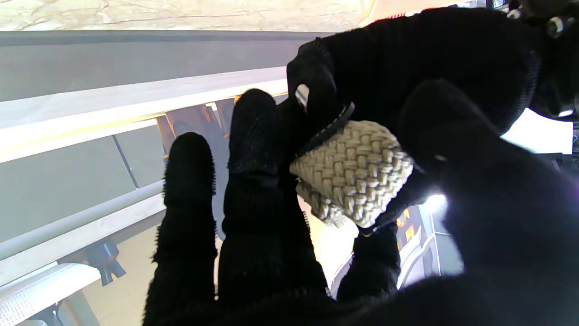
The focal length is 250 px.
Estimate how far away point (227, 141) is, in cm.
48.3
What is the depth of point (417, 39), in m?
0.128
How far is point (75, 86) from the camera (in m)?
0.340
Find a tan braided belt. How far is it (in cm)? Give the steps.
Position in the image: (353, 172)
Opposite edges: (328, 139), (380, 213)
Size in pixels = sqrt((380 - 328)^2 + (213 - 139)^2) = 90 px
Actual size: about 3.7 cm
Depth = focal length * actual size / size in pixels = 250 * 3.7 / 90 = 10.3 cm
